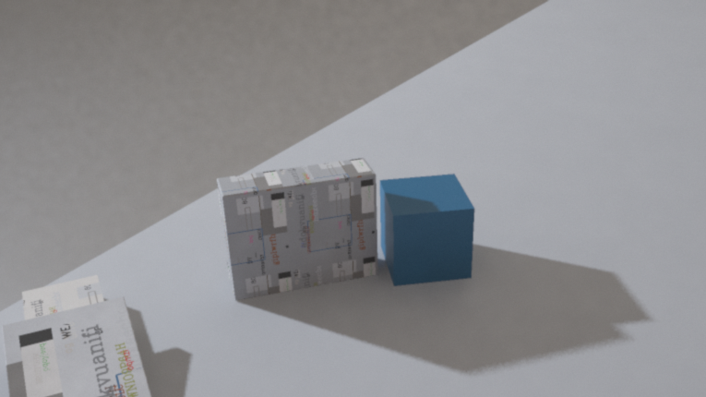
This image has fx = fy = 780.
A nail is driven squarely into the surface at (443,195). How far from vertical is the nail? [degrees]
around 0°
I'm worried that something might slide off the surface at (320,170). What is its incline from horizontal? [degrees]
around 0°
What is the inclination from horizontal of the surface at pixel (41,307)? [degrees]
around 0°
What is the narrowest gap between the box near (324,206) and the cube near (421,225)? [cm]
around 0.8 centimeters
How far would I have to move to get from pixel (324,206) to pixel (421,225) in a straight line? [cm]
around 6.5 centimeters
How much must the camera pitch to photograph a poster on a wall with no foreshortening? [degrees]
around 27°
